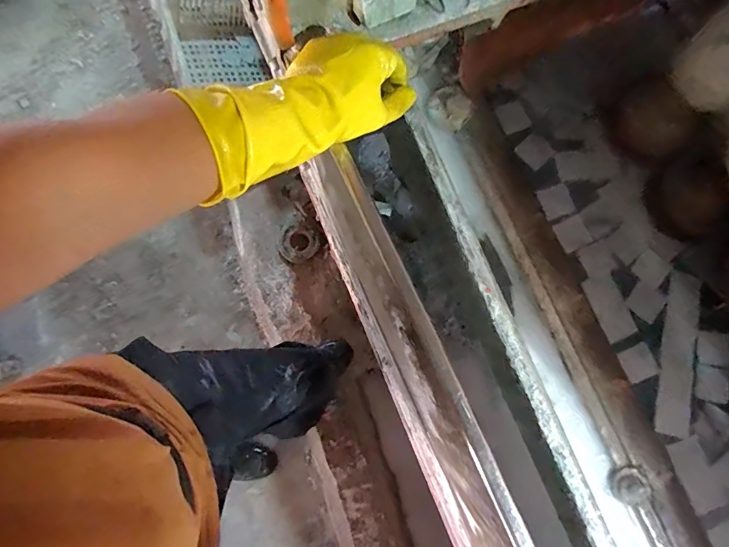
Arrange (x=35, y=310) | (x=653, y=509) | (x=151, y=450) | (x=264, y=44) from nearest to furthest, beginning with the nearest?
(x=151, y=450), (x=264, y=44), (x=653, y=509), (x=35, y=310)

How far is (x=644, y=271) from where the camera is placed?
65.7 centimetres

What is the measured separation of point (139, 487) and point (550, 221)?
2.062 ft

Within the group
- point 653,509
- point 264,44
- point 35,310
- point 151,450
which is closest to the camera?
point 151,450

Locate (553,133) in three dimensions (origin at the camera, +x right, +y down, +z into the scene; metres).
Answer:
(0.298, -0.222, 0.686)

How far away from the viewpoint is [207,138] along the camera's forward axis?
1.060ft

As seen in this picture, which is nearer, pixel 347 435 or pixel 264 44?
pixel 264 44

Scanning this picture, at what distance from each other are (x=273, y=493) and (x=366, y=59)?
47.04 inches

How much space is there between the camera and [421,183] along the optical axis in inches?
39.86

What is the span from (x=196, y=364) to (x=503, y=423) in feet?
3.142

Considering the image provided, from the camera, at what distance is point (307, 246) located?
1243 millimetres

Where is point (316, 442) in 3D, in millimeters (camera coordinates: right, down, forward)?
(-139, 493, 1273)

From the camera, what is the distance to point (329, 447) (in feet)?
3.868

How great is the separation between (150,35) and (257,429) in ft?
4.455

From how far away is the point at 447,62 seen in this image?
27.26 inches

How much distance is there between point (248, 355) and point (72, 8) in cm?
131.4

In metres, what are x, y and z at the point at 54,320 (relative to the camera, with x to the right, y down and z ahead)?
(-0.846, 0.128, 1.193)

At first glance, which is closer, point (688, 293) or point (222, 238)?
point (688, 293)

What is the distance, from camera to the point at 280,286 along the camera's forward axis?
123.0 centimetres

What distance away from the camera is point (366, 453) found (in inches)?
46.10

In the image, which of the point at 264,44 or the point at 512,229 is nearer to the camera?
the point at 264,44

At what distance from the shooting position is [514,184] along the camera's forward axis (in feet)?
2.286

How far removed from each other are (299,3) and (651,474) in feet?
2.468
